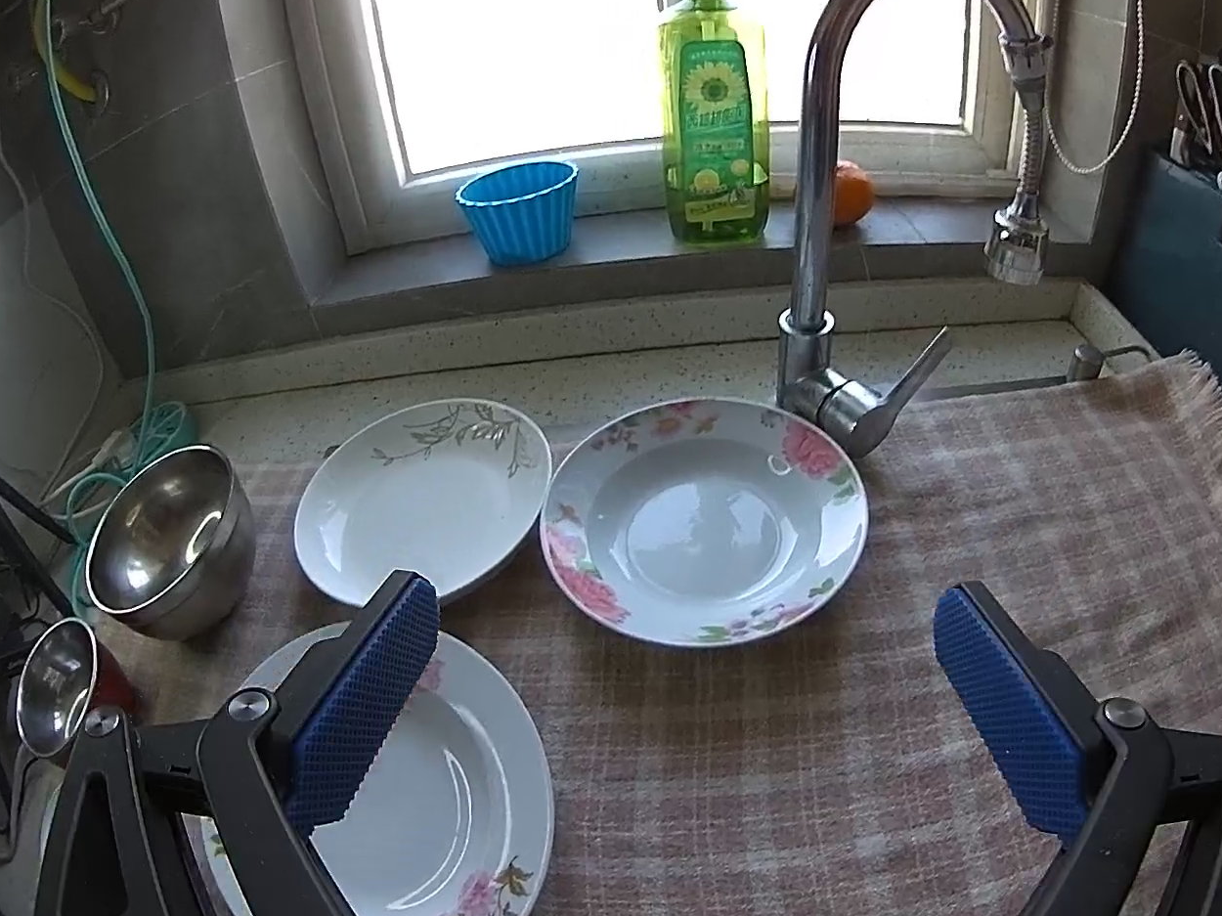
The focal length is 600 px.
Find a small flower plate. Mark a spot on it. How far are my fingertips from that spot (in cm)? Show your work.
Where the fingertips would meet: pixel (686, 575), depth ≈ 12.9 cm
Small flower plate: pixel (698, 521), depth ≈ 35.4 cm
Forward = object depth − fingertip depth = 35.4 − 12.9 = 22.5 cm
Right of the fingertips ≈ 0.9 cm
Down from the fingertips ≈ 3.0 cm
Distance = √(forward² + right² + down²) = √(22.5² + 0.9² + 3.0²) = 22.7 cm
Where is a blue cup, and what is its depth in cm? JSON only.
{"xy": [519, 207], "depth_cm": 46.8}
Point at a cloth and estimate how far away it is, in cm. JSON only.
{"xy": [796, 848], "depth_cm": 21.1}
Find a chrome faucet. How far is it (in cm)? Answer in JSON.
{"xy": [855, 414], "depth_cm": 35.7}
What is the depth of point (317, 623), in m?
0.304
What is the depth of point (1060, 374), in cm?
47.8
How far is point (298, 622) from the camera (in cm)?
30.4
